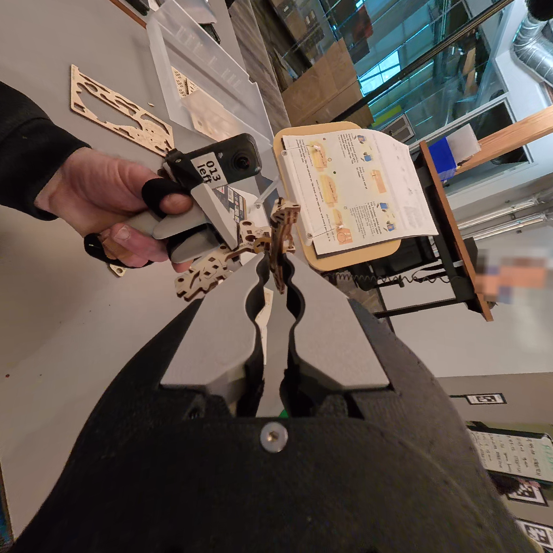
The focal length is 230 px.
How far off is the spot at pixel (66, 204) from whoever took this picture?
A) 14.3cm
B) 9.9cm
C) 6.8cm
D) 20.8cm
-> D
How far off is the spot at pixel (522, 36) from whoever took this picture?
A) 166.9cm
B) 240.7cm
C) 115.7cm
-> B
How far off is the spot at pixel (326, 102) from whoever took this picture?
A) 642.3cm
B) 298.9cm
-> B
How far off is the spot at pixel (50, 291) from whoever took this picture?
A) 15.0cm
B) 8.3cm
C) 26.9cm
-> C
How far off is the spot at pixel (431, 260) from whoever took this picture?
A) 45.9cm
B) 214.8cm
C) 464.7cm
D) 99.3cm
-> B
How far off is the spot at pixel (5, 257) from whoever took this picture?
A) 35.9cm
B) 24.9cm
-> B
